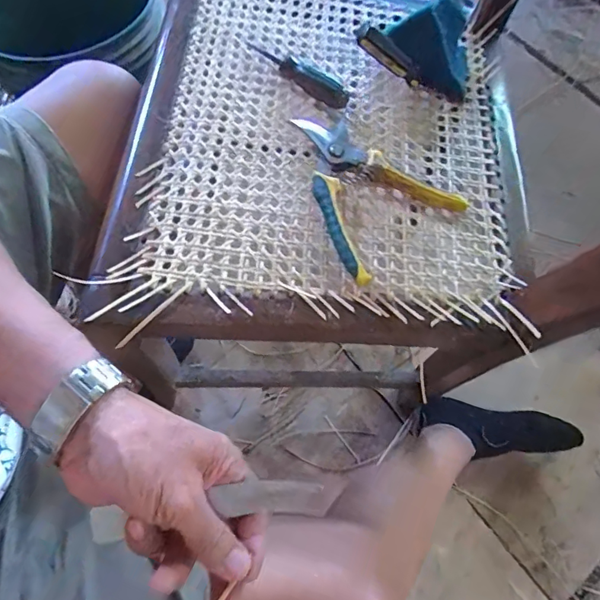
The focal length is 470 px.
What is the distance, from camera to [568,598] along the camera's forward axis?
70.9cm

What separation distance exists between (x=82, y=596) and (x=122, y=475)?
0.557ft

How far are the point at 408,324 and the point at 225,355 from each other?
0.492 metres

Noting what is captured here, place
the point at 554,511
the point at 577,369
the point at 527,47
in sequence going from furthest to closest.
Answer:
the point at 527,47
the point at 577,369
the point at 554,511

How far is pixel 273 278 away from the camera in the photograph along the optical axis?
417 mm

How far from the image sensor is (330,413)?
80.2cm

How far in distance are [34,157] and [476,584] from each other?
32.89 inches

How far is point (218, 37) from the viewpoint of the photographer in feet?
1.736

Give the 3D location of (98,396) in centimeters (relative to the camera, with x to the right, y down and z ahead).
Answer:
(-11.6, 5.5, 26.8)

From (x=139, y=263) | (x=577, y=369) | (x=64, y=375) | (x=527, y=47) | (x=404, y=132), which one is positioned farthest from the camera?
(x=527, y=47)

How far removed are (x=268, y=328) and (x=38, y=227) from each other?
0.944 ft

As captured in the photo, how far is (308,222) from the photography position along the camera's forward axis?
439 millimetres

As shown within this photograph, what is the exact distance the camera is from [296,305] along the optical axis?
1.340 feet

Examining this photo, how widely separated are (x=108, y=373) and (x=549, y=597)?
77.6 cm

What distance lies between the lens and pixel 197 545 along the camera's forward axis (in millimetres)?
273

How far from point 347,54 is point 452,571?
746 mm

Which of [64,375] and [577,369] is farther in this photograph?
[577,369]

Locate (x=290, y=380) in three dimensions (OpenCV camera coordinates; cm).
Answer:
(-1.4, 11.6, 67.0)

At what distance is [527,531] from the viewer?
0.743m

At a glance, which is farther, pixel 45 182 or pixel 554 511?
pixel 554 511

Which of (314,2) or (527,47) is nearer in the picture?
(314,2)

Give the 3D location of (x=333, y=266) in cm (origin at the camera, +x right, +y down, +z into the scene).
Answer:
(3.0, -3.0, 42.3)

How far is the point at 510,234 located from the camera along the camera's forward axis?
44.5 cm
